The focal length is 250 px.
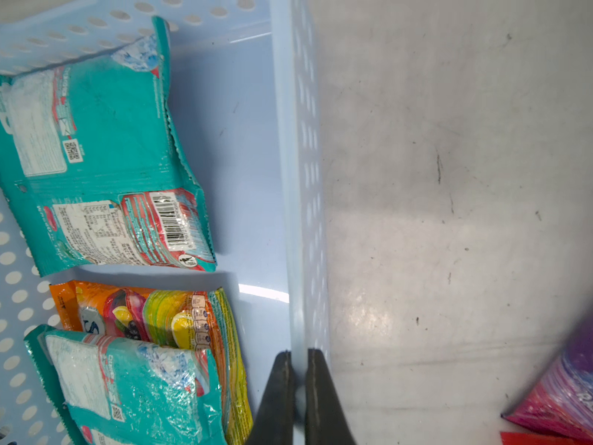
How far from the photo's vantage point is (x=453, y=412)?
0.159 meters

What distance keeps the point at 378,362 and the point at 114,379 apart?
0.620 feet

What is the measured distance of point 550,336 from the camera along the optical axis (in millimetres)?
135

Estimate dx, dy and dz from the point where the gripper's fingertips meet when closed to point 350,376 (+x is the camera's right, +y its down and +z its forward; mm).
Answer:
(36, 50, 78)

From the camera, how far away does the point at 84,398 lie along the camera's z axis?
0.649ft

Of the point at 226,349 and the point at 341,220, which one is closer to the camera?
the point at 341,220

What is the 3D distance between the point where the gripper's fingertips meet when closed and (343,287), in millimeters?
72

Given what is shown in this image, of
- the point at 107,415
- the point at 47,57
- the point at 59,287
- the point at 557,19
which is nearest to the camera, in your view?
the point at 557,19

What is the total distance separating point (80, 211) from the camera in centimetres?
16.6

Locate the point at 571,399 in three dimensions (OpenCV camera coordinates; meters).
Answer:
(0.140, 0.084, 0.125)

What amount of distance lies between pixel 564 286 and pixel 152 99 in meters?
0.234

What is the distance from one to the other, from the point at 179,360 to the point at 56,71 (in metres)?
0.182

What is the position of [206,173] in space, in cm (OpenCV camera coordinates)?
(-6.1, -3.1, 16.8)

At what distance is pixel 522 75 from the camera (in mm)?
114

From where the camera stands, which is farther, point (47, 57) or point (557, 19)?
point (47, 57)

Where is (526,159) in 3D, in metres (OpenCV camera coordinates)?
(0.112, -0.029, 0.120)

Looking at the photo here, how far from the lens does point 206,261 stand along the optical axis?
6.58 inches

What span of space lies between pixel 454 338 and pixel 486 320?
2.0 cm

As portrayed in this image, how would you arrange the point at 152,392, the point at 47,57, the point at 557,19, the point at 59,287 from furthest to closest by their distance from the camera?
the point at 59,287
the point at 152,392
the point at 47,57
the point at 557,19

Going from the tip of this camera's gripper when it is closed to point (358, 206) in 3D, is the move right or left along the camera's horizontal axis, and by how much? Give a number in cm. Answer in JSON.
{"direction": "right", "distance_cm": 3.5}

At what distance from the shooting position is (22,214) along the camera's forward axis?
18.5 centimetres

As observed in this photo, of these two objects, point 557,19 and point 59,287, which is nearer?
point 557,19

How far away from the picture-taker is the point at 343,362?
0.565ft

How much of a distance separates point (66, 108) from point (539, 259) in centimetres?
27.3

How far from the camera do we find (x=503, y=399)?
149mm

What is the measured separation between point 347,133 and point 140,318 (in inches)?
7.62

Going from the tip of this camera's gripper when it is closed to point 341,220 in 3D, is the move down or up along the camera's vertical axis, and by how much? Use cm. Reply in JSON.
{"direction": "up", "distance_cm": 5.2}
